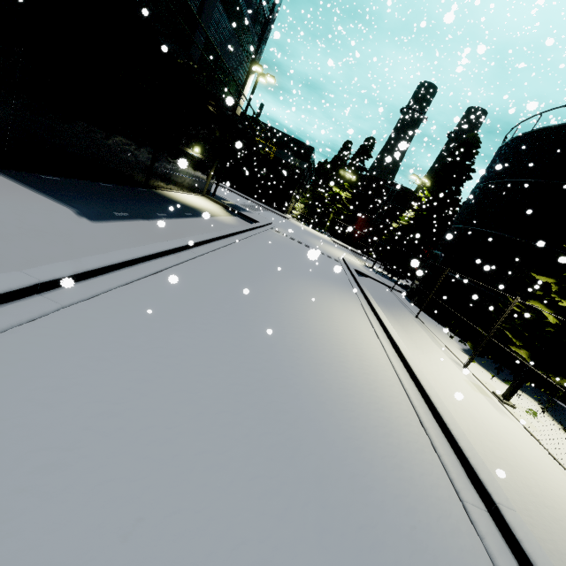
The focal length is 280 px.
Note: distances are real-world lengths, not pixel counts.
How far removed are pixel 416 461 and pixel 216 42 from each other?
1957cm

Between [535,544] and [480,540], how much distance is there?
68cm

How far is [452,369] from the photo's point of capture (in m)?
10.1

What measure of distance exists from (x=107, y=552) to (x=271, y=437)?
199 cm

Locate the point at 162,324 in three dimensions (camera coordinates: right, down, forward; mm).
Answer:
(-2079, 708, 4875)

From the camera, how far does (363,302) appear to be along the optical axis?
13.6 metres

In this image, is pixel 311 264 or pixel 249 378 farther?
pixel 311 264

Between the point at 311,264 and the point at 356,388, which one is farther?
the point at 311,264

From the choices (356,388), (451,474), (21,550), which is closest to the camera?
(21,550)

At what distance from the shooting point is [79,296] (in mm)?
4426

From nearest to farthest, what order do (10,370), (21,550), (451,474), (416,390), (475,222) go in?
(21,550)
(10,370)
(451,474)
(416,390)
(475,222)

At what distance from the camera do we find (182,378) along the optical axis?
12.9 ft

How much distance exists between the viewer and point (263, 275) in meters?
10.4

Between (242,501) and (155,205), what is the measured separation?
11968 millimetres

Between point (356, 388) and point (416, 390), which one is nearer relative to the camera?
point (356, 388)

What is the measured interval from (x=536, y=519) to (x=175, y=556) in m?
6.00

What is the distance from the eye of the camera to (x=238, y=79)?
19188mm

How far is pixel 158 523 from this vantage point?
236 cm

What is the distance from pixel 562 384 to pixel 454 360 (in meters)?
3.65

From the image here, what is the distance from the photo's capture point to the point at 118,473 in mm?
2555

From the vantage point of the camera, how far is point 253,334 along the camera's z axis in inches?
235

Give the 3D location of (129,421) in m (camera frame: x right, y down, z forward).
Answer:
(-1.65, 1.49, 3.04)

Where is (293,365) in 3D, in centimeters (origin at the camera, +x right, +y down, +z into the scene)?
(20, 163, 558)
